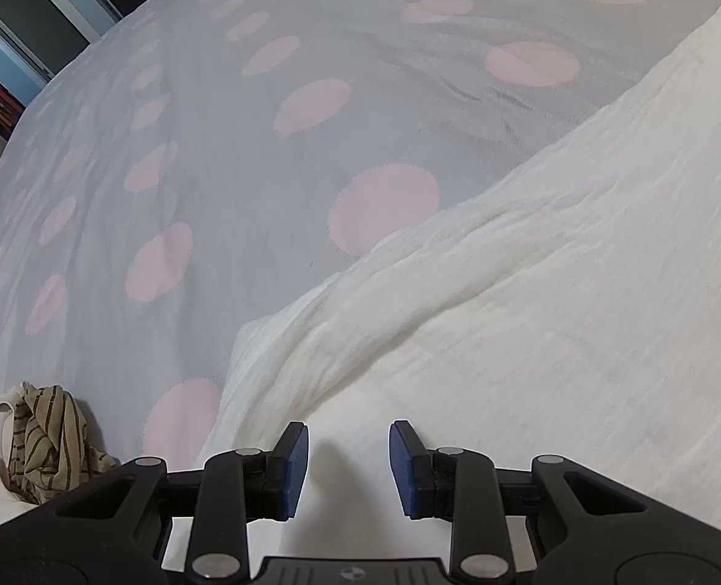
> Please tell me the depth of the white garment seen at <564, 295> as seen from the camera.
roughly 18.0 cm
> whats closer to the camera the surface at <620, 347> or the surface at <274, 115>
the surface at <620, 347>
> Could you tell me how far apart the surface at <661, 37> and the white garment seen at <564, 295> really are?
roughly 29.9 cm
> The surface at <338, 257> is how far from the surface at <620, 347>?
roughly 16.9 cm
> From where this photo was taken, how far away is the surface at <176, 355>?
roughly 28.7 cm
> Compared with the surface at <445, 316>, is the surface at <338, 257> closer to the camera? Return a boolean.
false
> When you look at this photo, can you tell me which of the two, the surface at <661, 37> or the surface at <54, 202>, is positioned farther away from the camera that took it?
the surface at <54, 202>
